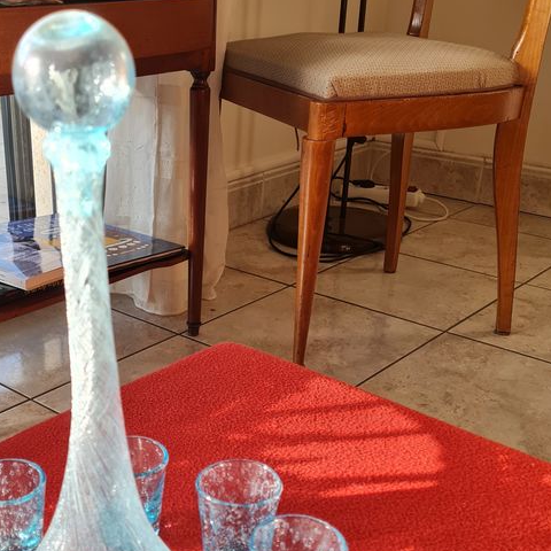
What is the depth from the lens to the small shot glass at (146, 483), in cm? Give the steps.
Edge pixels: (142, 436), (158, 531)
Physical size across the view ~ 6.4 cm
Size in pixels = sqrt((158 - 142)**2 + (531 - 436)**2) = 96 px
Focal length ~ 860 px
Depth = focal length * physical size / size in pixels = 860 * 6.4 / 96 = 57.3 cm
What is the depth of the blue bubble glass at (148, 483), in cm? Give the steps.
Edge pixels: (141, 436), (158, 530)
Physical size across the view ~ 6.3 cm
Size in pixels = sqrt((158 - 141)**2 + (530 - 436)**2) = 96 px
Depth = focal length * physical size / size in pixels = 860 * 6.3 / 96 = 56.4 cm
